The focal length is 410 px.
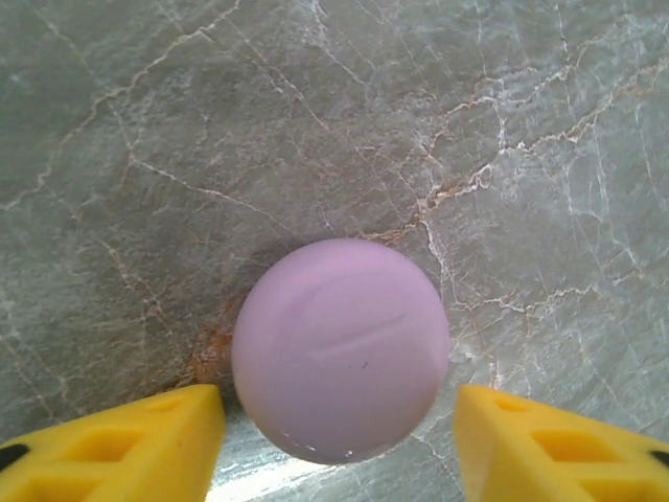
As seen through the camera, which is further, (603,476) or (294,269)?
(294,269)

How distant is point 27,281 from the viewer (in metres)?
0.078

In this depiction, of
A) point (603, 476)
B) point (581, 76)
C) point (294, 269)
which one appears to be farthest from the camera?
point (581, 76)

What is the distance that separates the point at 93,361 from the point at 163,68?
62mm

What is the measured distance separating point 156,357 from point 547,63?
0.440ft

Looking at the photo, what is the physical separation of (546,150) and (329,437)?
10.5 cm

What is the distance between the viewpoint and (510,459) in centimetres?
6.4

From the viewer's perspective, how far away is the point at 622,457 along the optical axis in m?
0.061

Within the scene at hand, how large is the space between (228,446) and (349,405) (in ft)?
0.119

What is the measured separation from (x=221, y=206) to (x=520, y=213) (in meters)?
0.088

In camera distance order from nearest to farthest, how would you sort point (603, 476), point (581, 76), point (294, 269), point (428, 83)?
point (603, 476)
point (294, 269)
point (428, 83)
point (581, 76)

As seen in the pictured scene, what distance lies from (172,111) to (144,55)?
0.012m

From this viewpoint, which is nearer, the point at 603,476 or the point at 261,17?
the point at 603,476

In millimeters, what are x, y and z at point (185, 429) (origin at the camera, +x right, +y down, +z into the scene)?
(-25, 31, 72)

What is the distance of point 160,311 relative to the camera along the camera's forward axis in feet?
0.288

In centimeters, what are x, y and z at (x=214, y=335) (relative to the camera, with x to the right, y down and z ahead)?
(-2.6, 1.9, 9.3)

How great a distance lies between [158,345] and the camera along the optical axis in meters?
0.088

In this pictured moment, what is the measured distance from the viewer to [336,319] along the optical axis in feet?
0.258

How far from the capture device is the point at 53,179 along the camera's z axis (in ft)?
0.256

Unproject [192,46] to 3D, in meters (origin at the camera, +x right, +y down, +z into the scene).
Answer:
(-0.029, -0.043, 0.085)

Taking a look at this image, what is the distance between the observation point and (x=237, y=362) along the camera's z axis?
8.1cm

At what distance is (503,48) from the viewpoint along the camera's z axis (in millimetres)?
116

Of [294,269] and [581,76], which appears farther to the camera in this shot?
[581,76]
